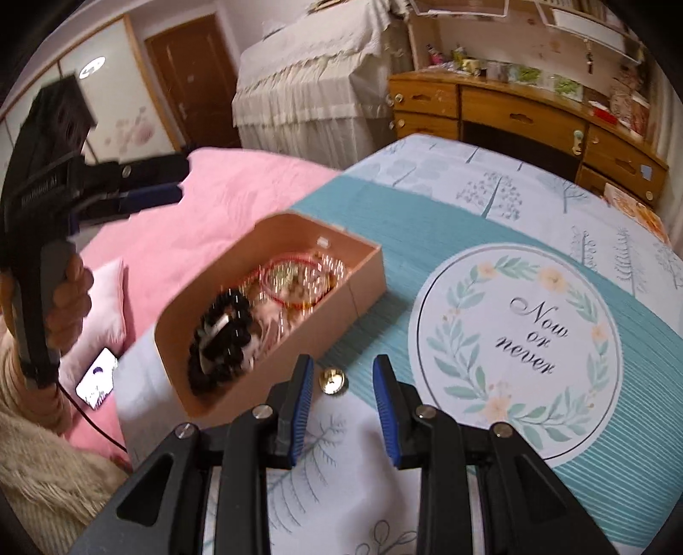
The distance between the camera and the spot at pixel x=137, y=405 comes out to 19.1cm.
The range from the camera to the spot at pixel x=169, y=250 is 61.9cm.
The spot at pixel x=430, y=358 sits 17.3cm from the camera.
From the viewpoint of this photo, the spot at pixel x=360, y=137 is 108.9cm away.
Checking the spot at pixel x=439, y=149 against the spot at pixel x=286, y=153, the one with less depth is the spot at pixel x=439, y=149.
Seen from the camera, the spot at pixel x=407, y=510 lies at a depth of 11.2cm.
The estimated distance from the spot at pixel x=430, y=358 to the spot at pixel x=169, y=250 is 73.1cm.
